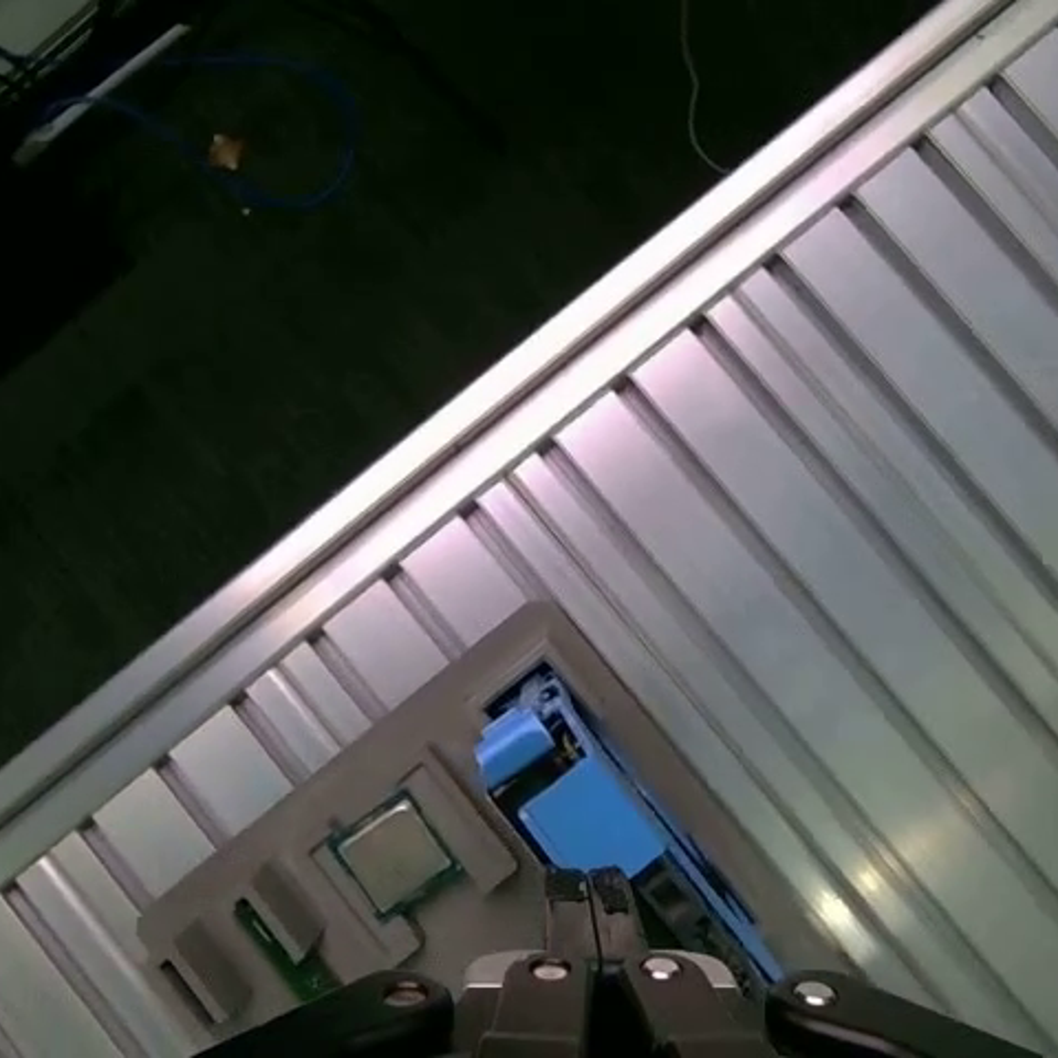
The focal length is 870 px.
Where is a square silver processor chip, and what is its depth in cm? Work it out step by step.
Location: (391, 854)
Edge pixels: (367, 817), (422, 894)
Size in the image = sqrt((422 - 367)^2 + (894 - 817)^2) = 95 px
Actual size: about 3.5 cm
Depth = focal length * actual size / size in the image = 870 * 3.5 / 95 = 32.1 cm
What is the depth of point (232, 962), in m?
0.33
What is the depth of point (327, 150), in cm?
118.1
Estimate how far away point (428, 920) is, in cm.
33.2
